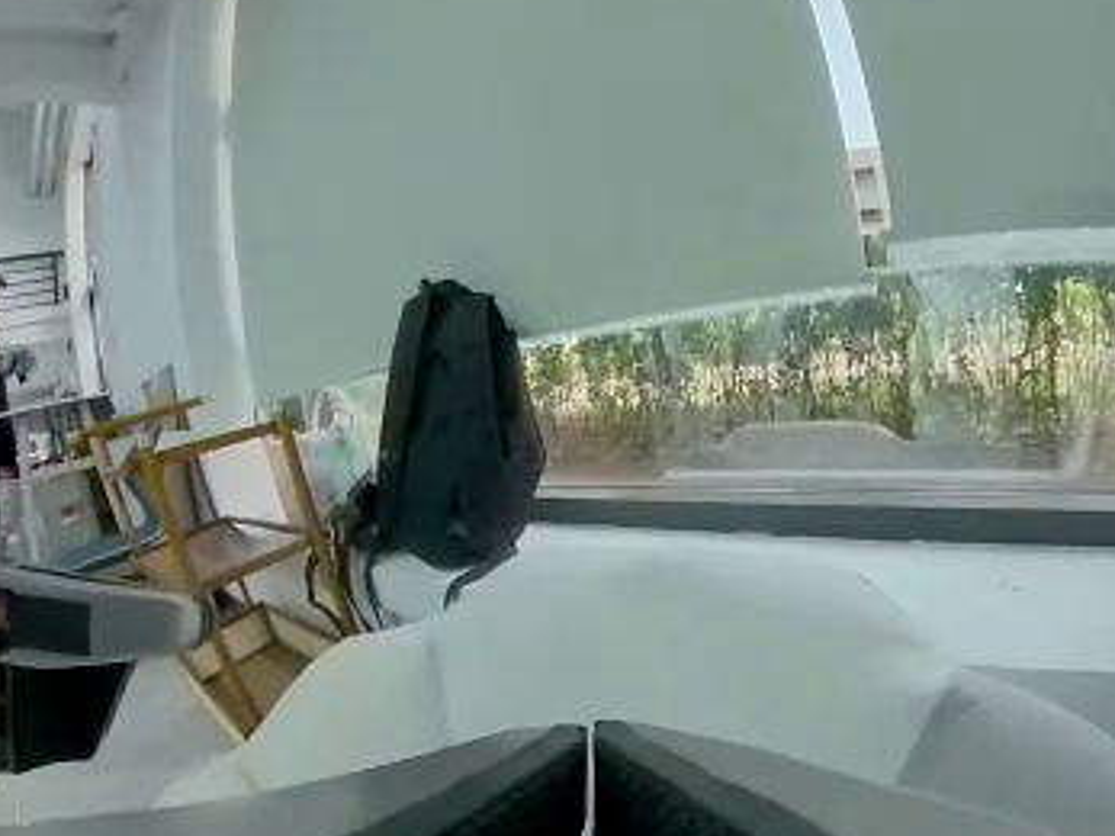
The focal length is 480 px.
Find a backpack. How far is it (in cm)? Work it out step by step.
Position in the image: (451, 442)
Opposite edges: (427, 564), (495, 303)
Span in the image = √((495 − 427)² + (564 − 303)²) = 270 px
Real span ≈ 45.5 cm
Depth = focal length × real span / span in the image = 480 × 45.5 / 270 = 80.9 cm
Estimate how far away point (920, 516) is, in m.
0.608
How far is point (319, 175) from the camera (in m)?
0.997
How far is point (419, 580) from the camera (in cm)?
80.3
